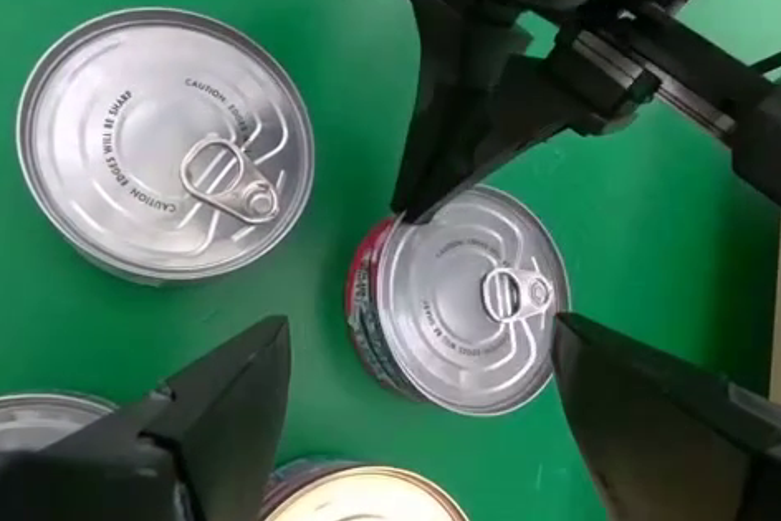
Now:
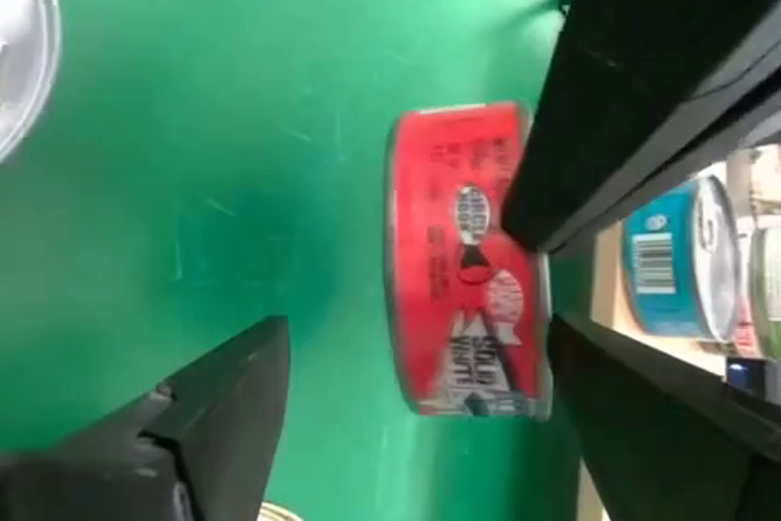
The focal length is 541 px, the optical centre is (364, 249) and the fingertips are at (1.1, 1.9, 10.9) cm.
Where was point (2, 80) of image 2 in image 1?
[283, 192]
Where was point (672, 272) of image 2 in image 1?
out of view
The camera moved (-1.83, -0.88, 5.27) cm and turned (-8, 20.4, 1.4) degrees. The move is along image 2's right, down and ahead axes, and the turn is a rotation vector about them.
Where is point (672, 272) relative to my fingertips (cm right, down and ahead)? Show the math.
Match in image 1: out of view, so can't triangulate
Estimated depth ≈ 25.0 cm
Right of the camera ≈ 14.4 cm
Down from the camera ≈ 1.0 cm
From the fingertips = (right, down, depth) − fingertips = (14.4, 1.0, 25.0) − (1.1, 1.9, 10.9) = (13.3, -0.9, 14.1) cm
Between the fingers? no
